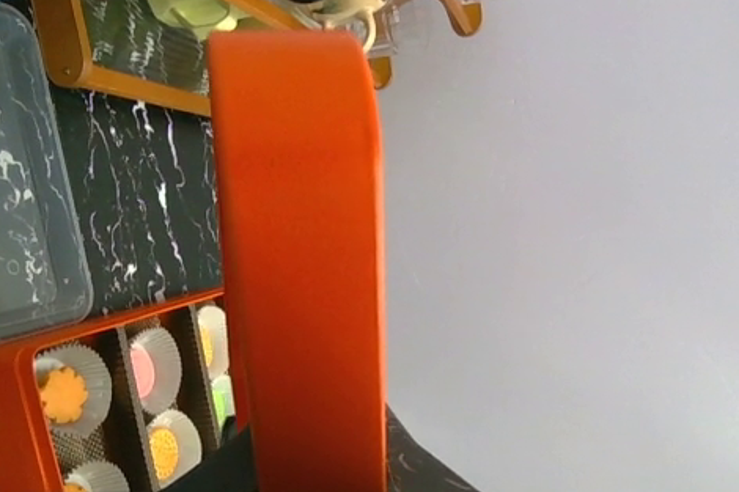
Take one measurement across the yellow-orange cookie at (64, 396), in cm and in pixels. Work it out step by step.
Actual span ≈ 4.1 cm
Opposite edges: (55, 369), (72, 420)
Span in pixels = √((72 - 55)² + (420 - 369)²) = 54 px
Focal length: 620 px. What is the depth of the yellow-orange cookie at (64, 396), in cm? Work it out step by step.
Depth = focal length · actual span / span in pixels = 620 · 4.1 / 54 = 47.1 cm
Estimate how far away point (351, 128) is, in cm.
6.4
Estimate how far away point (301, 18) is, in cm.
59.7
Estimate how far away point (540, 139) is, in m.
0.903
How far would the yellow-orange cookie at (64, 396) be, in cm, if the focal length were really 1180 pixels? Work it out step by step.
Depth = focal length · actual span / span in pixels = 1180 · 4.1 / 54 = 89.6 cm
